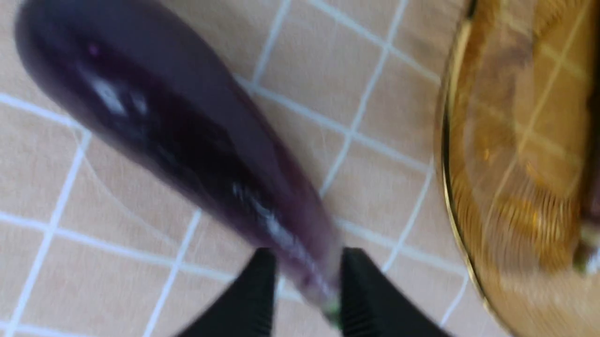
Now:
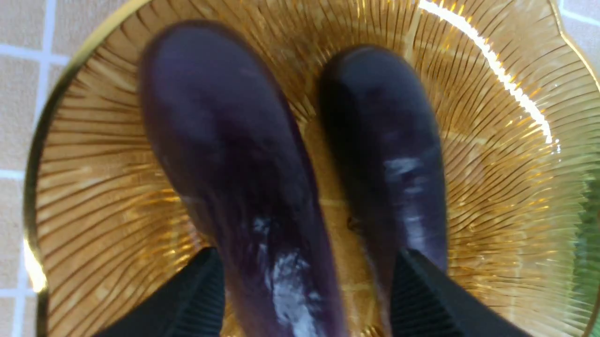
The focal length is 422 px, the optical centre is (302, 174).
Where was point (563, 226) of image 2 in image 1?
out of view
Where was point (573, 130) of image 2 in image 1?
out of view
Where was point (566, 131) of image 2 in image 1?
out of view
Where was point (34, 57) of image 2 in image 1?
out of view
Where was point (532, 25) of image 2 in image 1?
out of view
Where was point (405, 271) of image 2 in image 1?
on the gripper
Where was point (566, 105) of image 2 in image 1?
out of view
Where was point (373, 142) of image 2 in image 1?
out of view
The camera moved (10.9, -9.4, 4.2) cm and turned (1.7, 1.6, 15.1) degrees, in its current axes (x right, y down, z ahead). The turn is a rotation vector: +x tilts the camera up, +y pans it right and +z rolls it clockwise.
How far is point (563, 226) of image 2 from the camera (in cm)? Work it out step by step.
In image 1: out of view, so can't triangulate
Depth by eye ≈ 22.1 cm
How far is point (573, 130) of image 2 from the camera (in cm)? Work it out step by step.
In image 1: out of view, so can't triangulate
Depth by eye ≈ 20.3 cm
